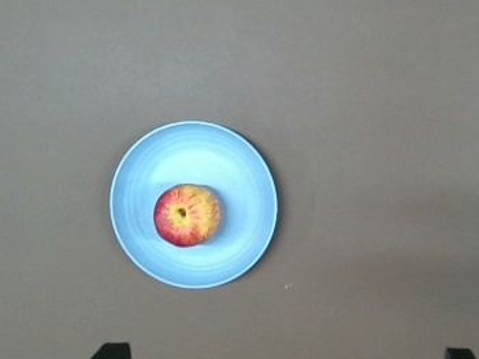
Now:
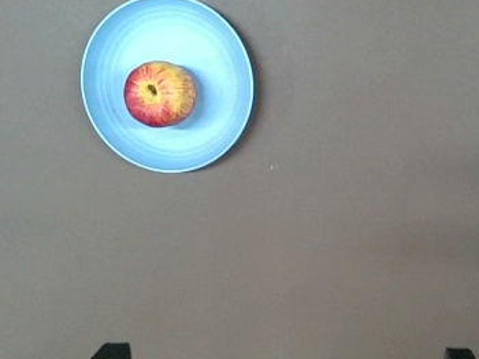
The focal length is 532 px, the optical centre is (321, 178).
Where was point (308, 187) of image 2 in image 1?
[320, 306]
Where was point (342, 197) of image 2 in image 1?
[353, 319]
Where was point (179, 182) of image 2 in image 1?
[198, 297]
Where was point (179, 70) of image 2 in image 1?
[209, 194]
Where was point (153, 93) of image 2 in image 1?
[183, 216]
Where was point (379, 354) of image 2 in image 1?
out of view
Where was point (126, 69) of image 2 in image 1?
[156, 186]
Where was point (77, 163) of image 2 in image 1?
[96, 270]
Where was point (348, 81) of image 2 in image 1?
[365, 210]
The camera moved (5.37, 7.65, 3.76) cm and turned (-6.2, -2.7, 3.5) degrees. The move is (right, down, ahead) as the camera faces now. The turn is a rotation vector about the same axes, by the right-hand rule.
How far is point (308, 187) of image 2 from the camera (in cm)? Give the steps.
Match in image 1: (320, 306)
Lens distortion: small
Corrected for the turn = (320, 306) rotated by (6.2, 2.7, -3.5) degrees = (351, 246)
Disparity in y = 246 - 187 = 59 px
Pixels from centre = 246 - 178 = 68 px
Depth = (focal length × move down - pixels from centre × move ahead) / disparity = (532 × 7.65 - 68 × 3.76) / 59 = (4069.8 - 255.68) / 59 = 3814.12 / 59 = 64.6 cm
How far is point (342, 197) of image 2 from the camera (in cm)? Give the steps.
Match in image 1: (353, 319)
Lens distortion: small
Corrected for the turn = (353, 319) rotated by (6.2, 2.7, -3.5) degrees = (384, 256)
Disparity in y = 256 - 197 = 59 px
Pixels from centre = 256 - 178 = 78 px
Depth = (focal length × move down - pixels from centre × move ahead) / disparity = (532 × 7.65 - 78 × 3.76) / 59 = (4069.8 - 293.28) / 59 = 3776.52 / 59 = 64.0 cm
